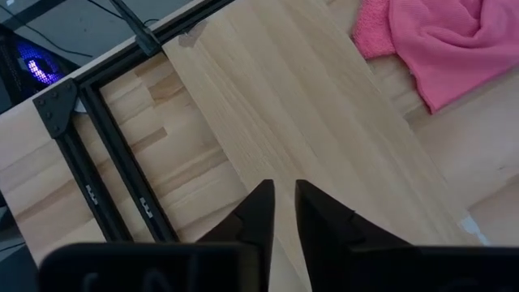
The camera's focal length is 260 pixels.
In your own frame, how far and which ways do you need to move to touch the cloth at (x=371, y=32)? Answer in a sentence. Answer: Seen from the gripper's frame, the fingertips reach the cloth at (x=371, y=32) by moving 13.1cm right, 8.2cm up and 27.2cm forward.
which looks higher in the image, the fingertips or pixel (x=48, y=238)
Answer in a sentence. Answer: The fingertips are higher in the image.
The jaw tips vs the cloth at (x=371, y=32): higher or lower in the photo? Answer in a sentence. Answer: The jaw tips are lower in the photo.
